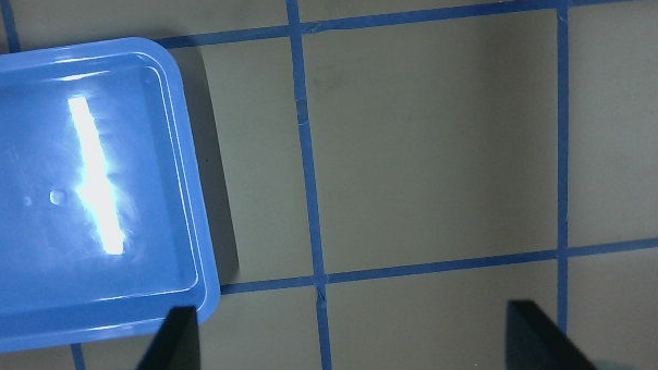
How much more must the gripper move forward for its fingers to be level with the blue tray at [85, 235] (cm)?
30.7
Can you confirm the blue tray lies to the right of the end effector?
no
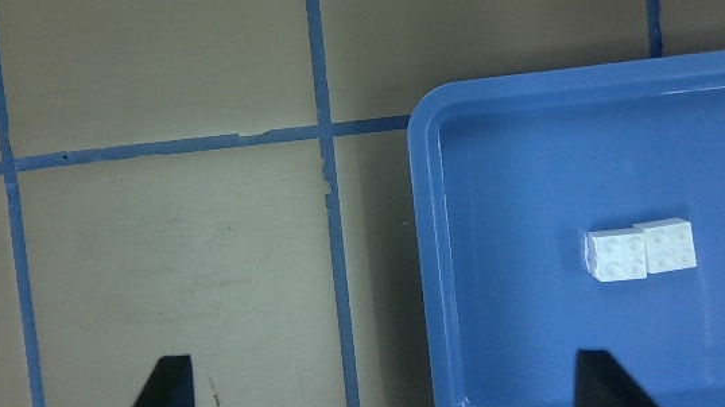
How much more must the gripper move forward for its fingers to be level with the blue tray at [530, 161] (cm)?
29.6
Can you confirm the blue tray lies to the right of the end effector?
yes
